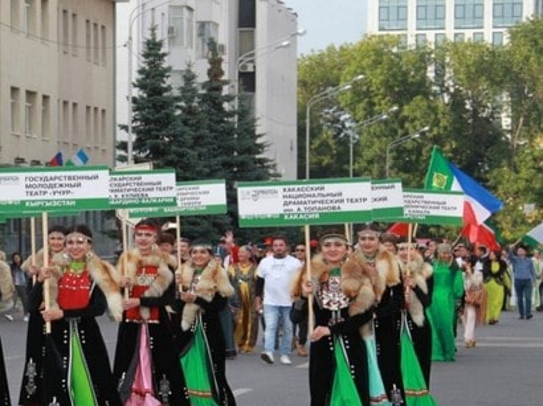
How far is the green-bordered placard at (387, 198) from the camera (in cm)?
1667.2
